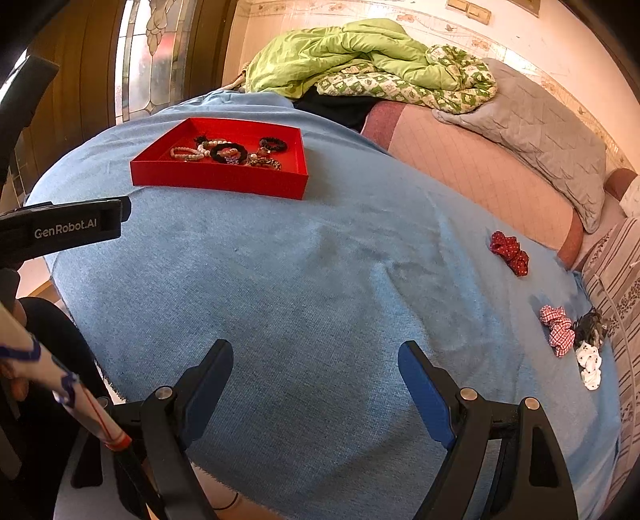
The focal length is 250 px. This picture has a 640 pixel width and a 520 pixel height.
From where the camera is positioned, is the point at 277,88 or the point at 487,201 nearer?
the point at 487,201

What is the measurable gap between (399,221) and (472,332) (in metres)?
0.18

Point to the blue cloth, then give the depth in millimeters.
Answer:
[304, 280], 203 millimeters

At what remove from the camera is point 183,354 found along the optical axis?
0.445ft

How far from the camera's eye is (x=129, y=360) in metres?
0.12

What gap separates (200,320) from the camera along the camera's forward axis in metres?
0.15

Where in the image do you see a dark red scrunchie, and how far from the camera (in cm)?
[510,253], 31.6 cm

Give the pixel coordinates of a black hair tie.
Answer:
[229,153]

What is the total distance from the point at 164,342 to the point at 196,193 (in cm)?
19.2

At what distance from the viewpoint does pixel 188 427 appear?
2.30 inches

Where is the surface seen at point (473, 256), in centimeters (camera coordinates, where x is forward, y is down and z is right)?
(31.3, -2.9, 23.5)

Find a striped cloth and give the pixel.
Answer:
(616, 304)

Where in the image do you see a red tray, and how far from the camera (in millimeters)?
(216, 182), 267 millimeters

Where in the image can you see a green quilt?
(352, 60)

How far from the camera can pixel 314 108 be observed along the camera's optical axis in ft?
2.11

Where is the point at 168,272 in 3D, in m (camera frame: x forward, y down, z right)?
(0.174, -0.003, -0.120)

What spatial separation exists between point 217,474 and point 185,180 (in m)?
0.30

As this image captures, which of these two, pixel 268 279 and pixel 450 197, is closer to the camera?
pixel 268 279

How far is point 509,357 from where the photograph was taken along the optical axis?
0.623 ft

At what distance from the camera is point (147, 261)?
175 millimetres

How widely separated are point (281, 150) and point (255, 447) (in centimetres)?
43.3

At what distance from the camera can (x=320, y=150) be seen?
462 mm

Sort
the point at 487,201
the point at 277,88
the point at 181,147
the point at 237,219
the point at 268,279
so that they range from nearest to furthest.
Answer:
the point at 268,279
the point at 237,219
the point at 181,147
the point at 487,201
the point at 277,88
